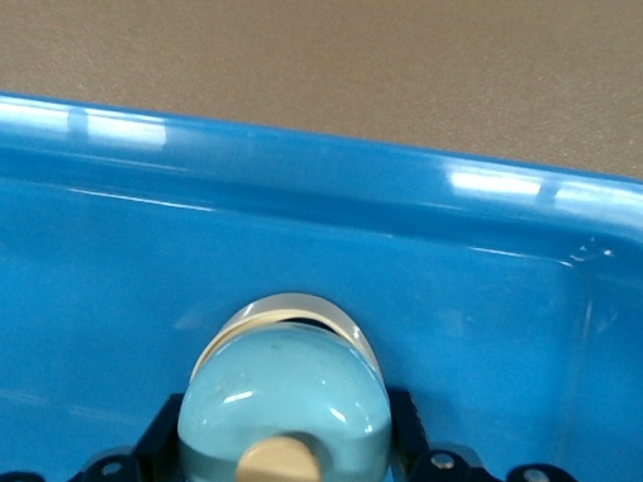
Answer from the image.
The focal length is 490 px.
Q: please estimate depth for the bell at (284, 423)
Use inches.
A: 4.6 inches.
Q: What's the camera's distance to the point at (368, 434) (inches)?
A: 4.8 inches.
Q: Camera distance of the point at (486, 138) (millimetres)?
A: 143 millimetres.
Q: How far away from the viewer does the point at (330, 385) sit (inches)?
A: 4.8 inches.
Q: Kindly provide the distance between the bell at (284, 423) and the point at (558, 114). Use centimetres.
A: 11.4 centimetres.
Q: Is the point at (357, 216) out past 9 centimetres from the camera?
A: Yes.
